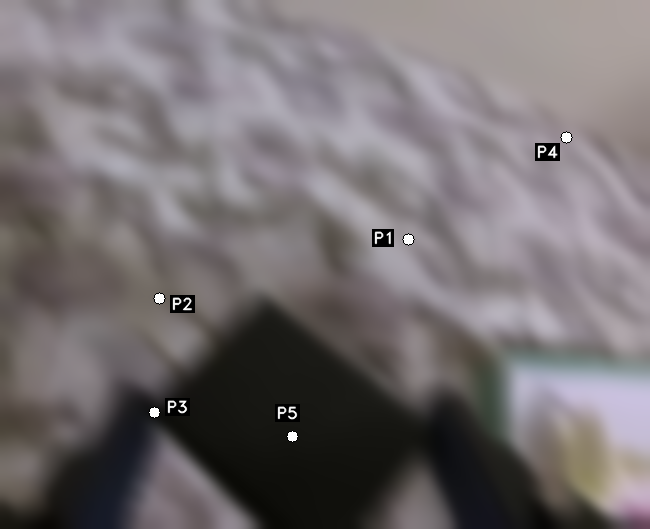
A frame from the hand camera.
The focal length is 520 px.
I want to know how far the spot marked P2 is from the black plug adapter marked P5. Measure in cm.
18.9 cm

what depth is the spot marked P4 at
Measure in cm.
47.2 cm

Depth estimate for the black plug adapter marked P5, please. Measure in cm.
10.3 cm

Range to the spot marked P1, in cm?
33.7 cm

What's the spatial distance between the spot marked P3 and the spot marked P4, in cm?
48.8 cm

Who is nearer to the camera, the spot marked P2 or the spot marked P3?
The spot marked P3

